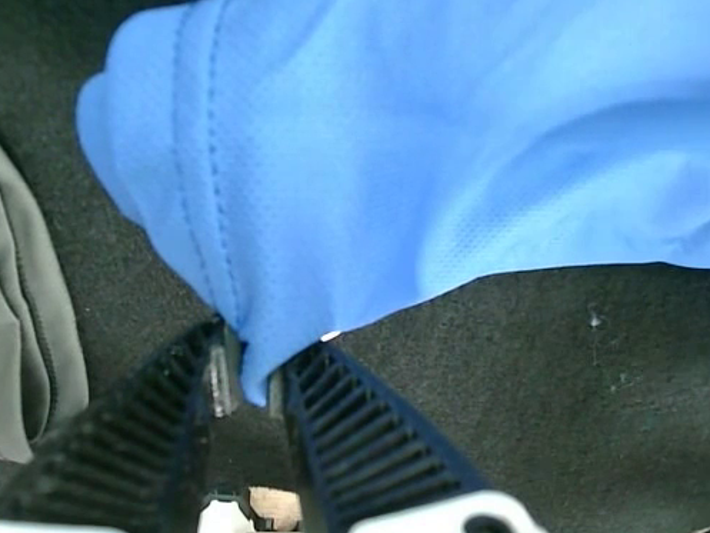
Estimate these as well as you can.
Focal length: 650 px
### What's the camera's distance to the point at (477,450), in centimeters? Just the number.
22.2

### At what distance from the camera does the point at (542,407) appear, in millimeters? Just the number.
215

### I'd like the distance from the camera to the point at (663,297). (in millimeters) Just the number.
198

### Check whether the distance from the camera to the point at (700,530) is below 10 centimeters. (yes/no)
no

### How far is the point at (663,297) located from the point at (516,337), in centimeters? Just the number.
4.3

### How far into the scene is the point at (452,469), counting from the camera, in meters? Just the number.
0.092

